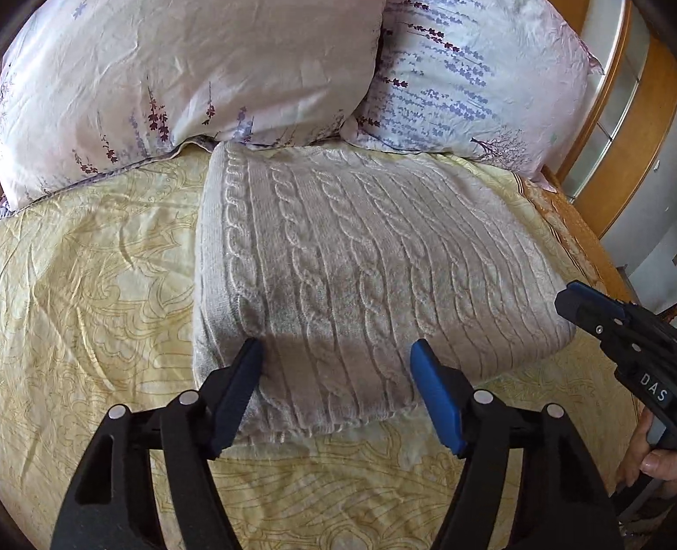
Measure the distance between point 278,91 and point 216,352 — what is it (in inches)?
9.70

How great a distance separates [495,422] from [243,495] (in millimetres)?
120

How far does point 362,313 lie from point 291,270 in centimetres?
3.7

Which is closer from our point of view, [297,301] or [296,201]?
[297,301]

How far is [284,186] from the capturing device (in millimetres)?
156

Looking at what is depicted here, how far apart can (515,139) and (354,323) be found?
15.98 inches

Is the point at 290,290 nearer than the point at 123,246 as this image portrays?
Yes

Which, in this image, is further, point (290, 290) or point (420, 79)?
point (420, 79)

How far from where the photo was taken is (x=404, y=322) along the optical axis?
124mm

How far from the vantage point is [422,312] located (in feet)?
0.425

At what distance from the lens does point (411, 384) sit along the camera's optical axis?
114 millimetres

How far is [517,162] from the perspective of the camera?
357 mm

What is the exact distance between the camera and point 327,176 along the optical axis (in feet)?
0.580

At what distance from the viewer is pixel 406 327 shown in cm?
12.4

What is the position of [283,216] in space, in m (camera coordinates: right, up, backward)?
(-0.029, 0.031, -0.139)

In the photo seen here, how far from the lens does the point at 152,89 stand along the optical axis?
0.155m

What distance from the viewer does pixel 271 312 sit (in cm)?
11.1

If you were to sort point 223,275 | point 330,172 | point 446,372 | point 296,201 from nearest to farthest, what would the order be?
1. point 446,372
2. point 223,275
3. point 296,201
4. point 330,172

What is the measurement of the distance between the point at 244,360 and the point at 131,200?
0.225m

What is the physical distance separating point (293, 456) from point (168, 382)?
3.15 inches

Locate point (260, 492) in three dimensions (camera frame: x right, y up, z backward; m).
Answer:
(-0.038, -0.108, -0.097)

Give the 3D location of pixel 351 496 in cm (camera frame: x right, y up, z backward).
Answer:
(0.7, -11.4, -10.3)

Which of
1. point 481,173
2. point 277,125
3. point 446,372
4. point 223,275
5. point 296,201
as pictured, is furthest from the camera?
point 481,173
